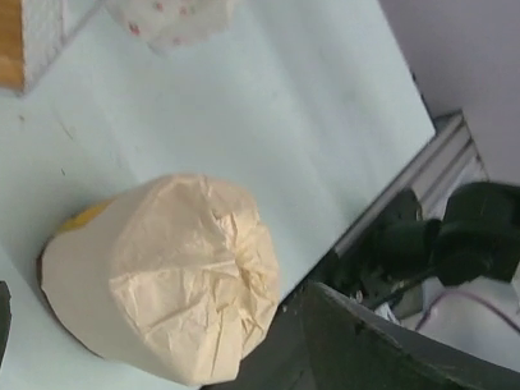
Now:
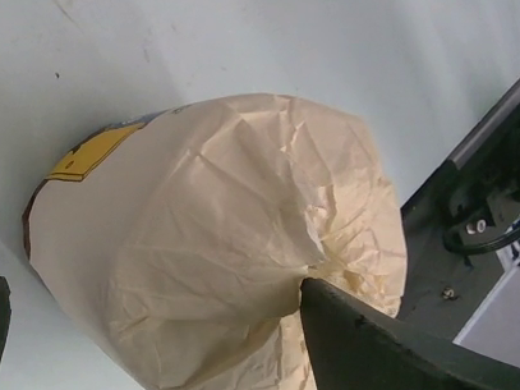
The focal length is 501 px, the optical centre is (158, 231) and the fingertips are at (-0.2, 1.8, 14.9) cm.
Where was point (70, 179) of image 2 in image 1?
[76, 228]
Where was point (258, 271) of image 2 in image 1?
[193, 259]
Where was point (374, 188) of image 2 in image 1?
[256, 224]
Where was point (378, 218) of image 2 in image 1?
[260, 243]
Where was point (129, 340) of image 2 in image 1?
[119, 293]
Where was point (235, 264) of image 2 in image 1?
[180, 254]
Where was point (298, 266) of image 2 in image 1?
[215, 261]
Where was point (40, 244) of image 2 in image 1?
[54, 268]
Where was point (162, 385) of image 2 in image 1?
[139, 323]
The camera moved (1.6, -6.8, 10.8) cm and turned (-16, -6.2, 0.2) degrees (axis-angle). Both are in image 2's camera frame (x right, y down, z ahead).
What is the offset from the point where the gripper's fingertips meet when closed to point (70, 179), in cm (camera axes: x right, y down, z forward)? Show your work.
In image 1: (76, 228)
Lens distortion: small
Corrected for the turn = (76, 228) rotated by (16, 6.2, -0.2) degrees = (129, 85)
Parallax in y = 85 - 179 = -94 px
Pixels from centre = 85 - 231 = -146 px
Depth = (focal length * move down - pixels from centre * move ahead) / parallax = (501 * (-6.8) - (-146) * 10.8) / (-94) = (-3406.8 - (-1576.8)) / (-94) = -1830 / (-94) = 19.5 cm
Right of the camera = (x - centre x) * depth / focal length = (70 - 158) * 19.5 / 501 = -3.4 cm
Down from the camera = (y - centre y) * depth / focal length = (179 - 231) * 19.5 / 501 = -2.0 cm
From the fingertips = (right, down, depth) - fingertips = (-3.4, -2.0, 19.5) - (-0.2, 1.8, 14.9) = (-3.2, -3.8, 4.6) cm
Is that point where the fingertips would close? no
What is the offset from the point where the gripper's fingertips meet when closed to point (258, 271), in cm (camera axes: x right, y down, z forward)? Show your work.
In image 1: (193, 259)
Lens distortion: small
Corrected for the turn = (193, 259) rotated by (16, 6.2, -0.2) degrees = (250, 116)
Parallax in y = 116 - 271 = -155 px
Pixels from centre = 116 - 231 = -115 px
Depth = (focal length * move down - pixels from centre * move ahead) / parallax = (501 * (-6.8) - (-115) * 10.8) / (-155) = (-3406.8 - (-1242)) / (-155) = -2164.8 / (-155) = 14.0 cm
Right of the camera = (x - centre x) * depth / focal length = (258 - 158) * 14.0 / 501 = 2.8 cm
Down from the camera = (y - centre y) * depth / focal length = (271 - 231) * 14.0 / 501 = 1.1 cm
From the fingertips = (right, down, depth) - fingertips = (2.8, 1.1, 14.0) - (-0.2, 1.8, 14.9) = (3.0, -0.7, -0.9) cm
Is that point where the fingertips would close? maybe
